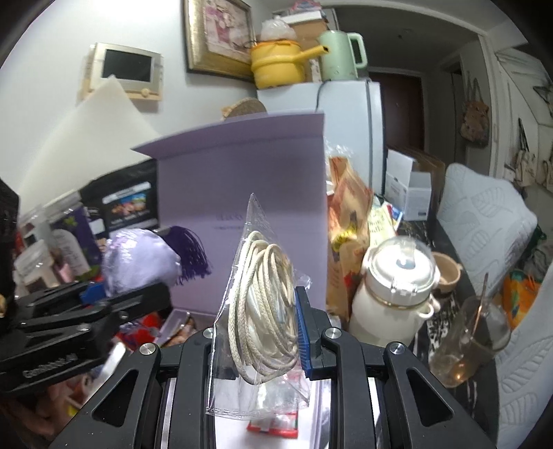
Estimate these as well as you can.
the surface at (322, 388) z-depth = 17.5 centimetres
the surface at (377, 126) distance from the surface at (322, 388) = 84.1 centimetres
the surface at (340, 220) depth from viewpoint = 24.3 centimetres
the surface at (448, 207) depth = 50.7 centimetres
depth reading for the surface at (411, 312) = 17.3 centimetres
est. distance the surface at (411, 312) to the surface at (340, 220) = 13.3 centimetres
the surface at (377, 126) vs the surface at (328, 233) closest = The surface at (328, 233)
